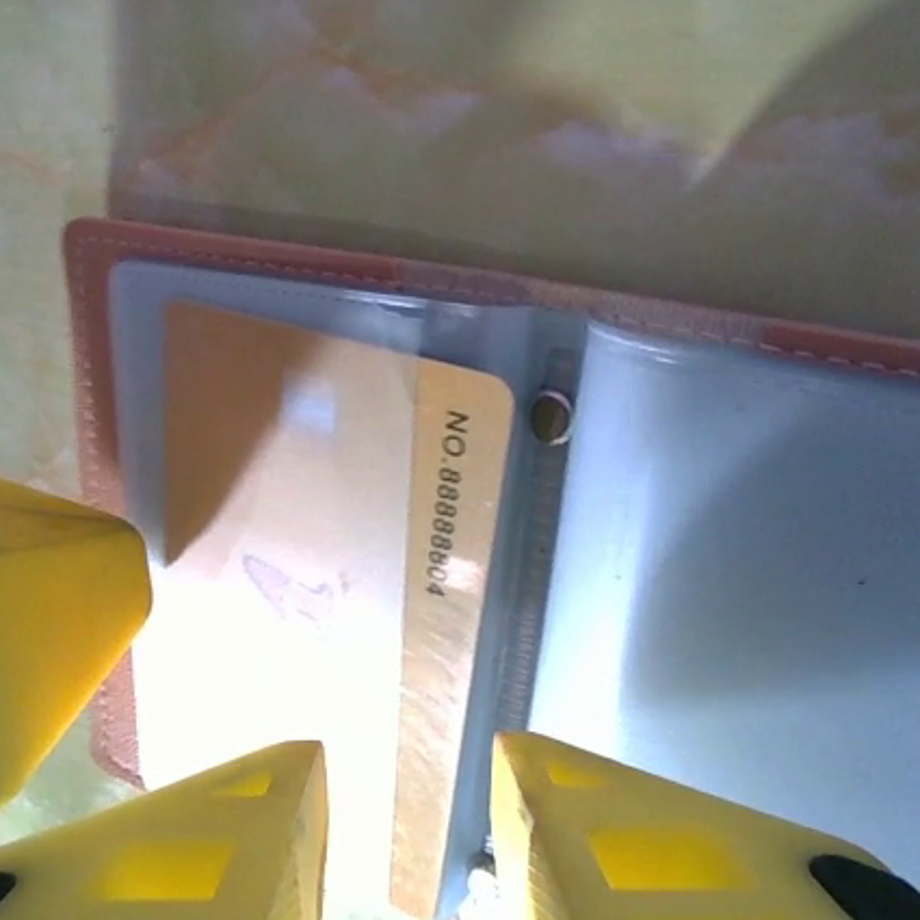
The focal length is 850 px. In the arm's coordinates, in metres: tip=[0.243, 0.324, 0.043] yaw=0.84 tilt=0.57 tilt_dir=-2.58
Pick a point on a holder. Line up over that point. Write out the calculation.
Holder: at (92, 338)
Spot straight below the gripper: (503, 673)
Gap right in the picture ~ -0.074 m
Gap up in the picture ~ 0.040 m
Picture right, in the arm's axes = (cos(yaw), sin(yaw)) = (cos(0.84), sin(0.84)) = (0.667, 0.745)
Picture up, in the arm's axes = (-sin(yaw), cos(yaw)) = (-0.745, 0.667)
Move = gap right * picture right + gap up * picture up = -0.074 * (0.667, 0.745) + 0.040 * (-0.745, 0.667) = (-0.079, -0.028) m
Target = tip + move = (0.243, 0.324) + (-0.079, -0.028) = (0.164, 0.296) m
Distance to move = sqrt((-0.079)**2 + (-0.028)**2) = 0.084 m
Lined up before the move (within 0.02 m)? 0.084 >= 0.02, so no
